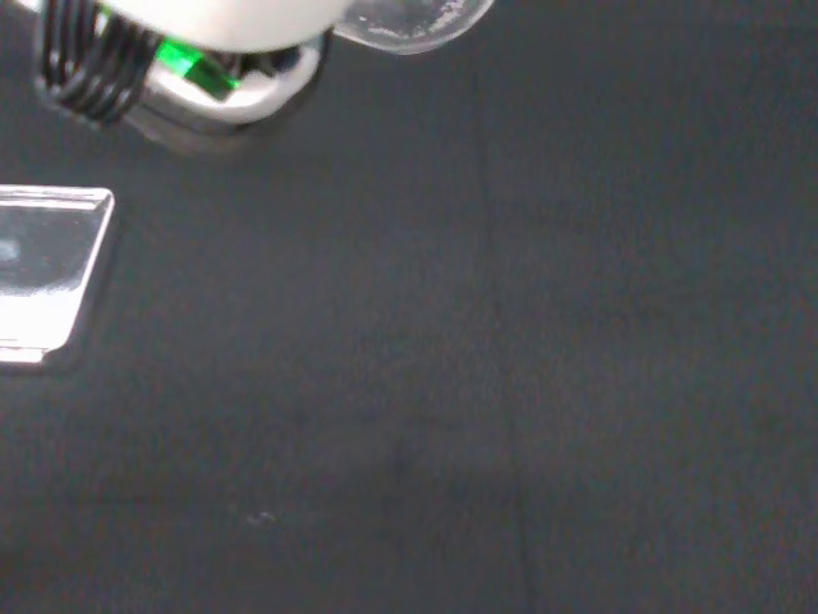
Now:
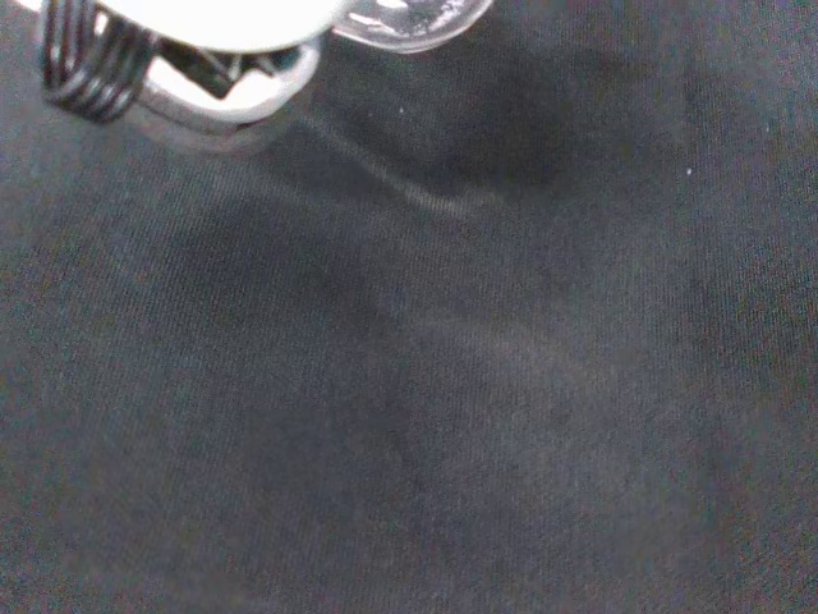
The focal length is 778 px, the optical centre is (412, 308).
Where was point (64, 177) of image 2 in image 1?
[255, 360]
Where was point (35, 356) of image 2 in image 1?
[260, 426]
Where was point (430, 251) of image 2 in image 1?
[400, 367]
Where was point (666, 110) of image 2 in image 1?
[491, 297]
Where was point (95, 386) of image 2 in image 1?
[284, 433]
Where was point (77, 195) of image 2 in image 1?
[261, 366]
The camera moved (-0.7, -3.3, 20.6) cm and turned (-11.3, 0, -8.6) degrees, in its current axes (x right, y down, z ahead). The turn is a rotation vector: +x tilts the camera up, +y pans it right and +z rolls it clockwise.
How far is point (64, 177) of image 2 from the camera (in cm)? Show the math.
In image 1: (255, 360)
Lens distortion: small
Without the rotation = (255, 360) rotated by (11.3, 0, 8.6) degrees = (259, 182)
Disparity in x = 259 - 64 = 195 px
Pixels from centre = 259 - 412 = -153 px
Depth = (focal length * move right - pixels from centre * move ahead) / disparity = (778 * (-0.7) - (-153) * 20.6) / 195 = (-544.6 - (-3151.8)) / 195 = 2607.2 / 195 = 13.4 cm
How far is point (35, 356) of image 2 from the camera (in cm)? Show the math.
In image 1: (260, 426)
Lens distortion: small
Without the rotation = (260, 426) rotated by (11.3, 0, 8.6) degrees = (257, 248)
Disparity in x = 257 - 35 = 222 px
Pixels from centre = 257 - 412 = -155 px
Depth = (focal length * move right - pixels from centre * move ahead) / disparity = (778 * (-0.7) - (-155) * 20.6) / 222 = (-544.6 - (-3193)) / 222 = 2648.4 / 222 = 11.9 cm
